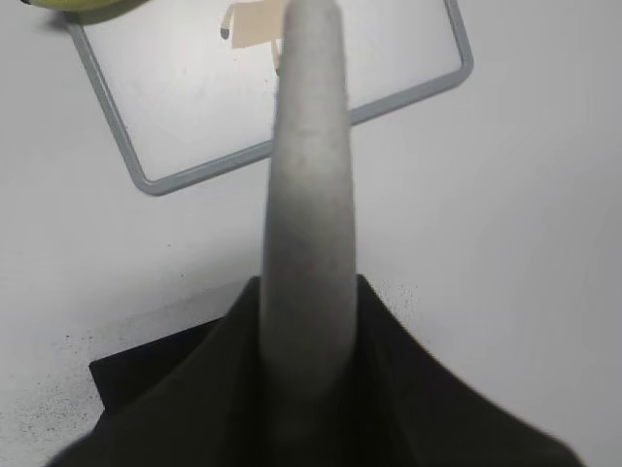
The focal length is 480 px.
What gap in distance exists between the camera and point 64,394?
0.995ft

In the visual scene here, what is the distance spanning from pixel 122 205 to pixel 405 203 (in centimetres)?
17.9

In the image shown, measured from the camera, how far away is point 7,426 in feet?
0.99

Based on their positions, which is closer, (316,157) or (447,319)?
(316,157)

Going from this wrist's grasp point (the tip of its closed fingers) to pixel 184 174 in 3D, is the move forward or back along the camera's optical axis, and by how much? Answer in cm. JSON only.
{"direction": "forward", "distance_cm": 16.8}

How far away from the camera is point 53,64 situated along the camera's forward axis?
0.28m

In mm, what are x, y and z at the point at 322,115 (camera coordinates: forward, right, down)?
(83, 2, -17)

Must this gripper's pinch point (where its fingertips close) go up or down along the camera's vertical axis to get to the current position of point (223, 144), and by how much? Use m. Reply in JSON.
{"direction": "up", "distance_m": 0.069}

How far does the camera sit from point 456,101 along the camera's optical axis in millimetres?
308

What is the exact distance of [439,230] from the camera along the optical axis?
317mm

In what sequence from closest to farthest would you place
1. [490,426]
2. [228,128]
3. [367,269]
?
[490,426] → [228,128] → [367,269]

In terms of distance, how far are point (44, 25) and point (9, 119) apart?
0.06m

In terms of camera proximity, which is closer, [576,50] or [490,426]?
[490,426]

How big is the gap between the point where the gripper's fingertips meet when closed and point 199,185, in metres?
0.20

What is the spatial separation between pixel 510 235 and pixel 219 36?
8.92 inches

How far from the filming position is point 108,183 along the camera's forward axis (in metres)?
0.29

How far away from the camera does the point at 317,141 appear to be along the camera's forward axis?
8.1 cm

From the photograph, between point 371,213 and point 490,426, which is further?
point 371,213

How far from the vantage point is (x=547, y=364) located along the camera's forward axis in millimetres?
337

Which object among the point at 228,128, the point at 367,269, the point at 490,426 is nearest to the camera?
the point at 490,426

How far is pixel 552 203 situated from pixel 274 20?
0.22 metres

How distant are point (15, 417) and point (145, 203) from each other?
0.16 metres

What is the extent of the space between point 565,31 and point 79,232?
0.33 meters

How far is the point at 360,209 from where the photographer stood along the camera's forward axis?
0.31 metres

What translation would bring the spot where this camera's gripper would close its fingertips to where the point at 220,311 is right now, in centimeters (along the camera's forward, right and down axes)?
(18.8, -5.9, 3.7)

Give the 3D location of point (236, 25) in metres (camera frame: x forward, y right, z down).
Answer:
(0.283, -0.045, -0.112)

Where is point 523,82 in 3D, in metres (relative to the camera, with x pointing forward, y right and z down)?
(0.310, 0.136, -0.086)
